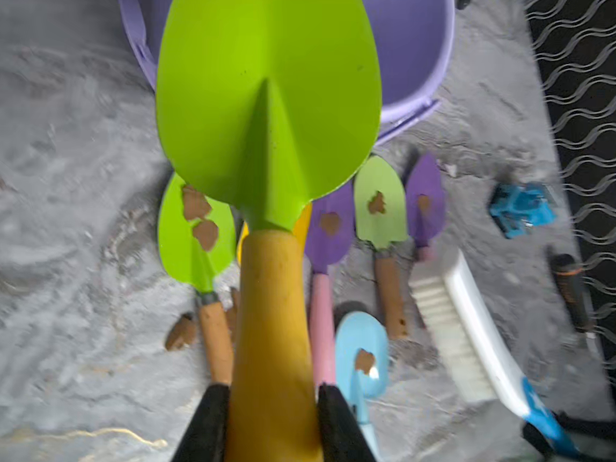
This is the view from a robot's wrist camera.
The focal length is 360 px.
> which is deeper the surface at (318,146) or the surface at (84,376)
the surface at (84,376)
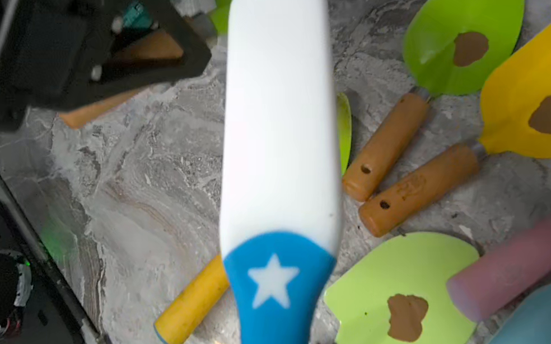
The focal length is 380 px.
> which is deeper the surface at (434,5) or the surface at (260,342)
the surface at (434,5)
